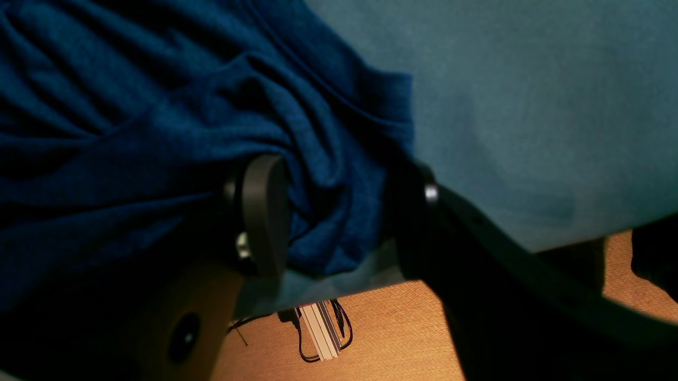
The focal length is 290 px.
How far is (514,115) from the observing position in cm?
10.9

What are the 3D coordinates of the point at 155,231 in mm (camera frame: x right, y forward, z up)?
(-66, 104, -15)

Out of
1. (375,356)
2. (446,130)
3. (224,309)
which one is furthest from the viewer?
(375,356)

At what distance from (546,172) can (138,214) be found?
15.0 cm

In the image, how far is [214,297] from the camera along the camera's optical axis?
0.075 m

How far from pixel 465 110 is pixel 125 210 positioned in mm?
127

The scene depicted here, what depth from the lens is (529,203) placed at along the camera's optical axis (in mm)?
114

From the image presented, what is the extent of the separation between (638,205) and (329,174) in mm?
123

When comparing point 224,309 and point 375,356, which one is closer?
point 224,309

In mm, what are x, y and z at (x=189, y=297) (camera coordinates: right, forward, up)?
(-34, 65, -24)

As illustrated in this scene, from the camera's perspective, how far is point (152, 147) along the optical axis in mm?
94

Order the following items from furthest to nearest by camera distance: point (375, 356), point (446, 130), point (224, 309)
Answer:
point (375, 356) → point (446, 130) → point (224, 309)

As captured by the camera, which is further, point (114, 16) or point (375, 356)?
point (375, 356)

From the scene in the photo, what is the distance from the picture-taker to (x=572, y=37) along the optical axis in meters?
0.102

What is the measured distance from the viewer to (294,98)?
9.8 centimetres

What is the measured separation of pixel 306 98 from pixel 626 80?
115 mm

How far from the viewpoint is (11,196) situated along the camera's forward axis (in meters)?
0.097

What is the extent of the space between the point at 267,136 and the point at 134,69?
0.168 ft

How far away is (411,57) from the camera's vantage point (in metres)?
0.109

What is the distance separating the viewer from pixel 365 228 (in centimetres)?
10.5

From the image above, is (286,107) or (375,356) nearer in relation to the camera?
(286,107)

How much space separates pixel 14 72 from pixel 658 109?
0.739 ft

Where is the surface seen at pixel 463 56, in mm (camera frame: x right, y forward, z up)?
(46, 107, 50)
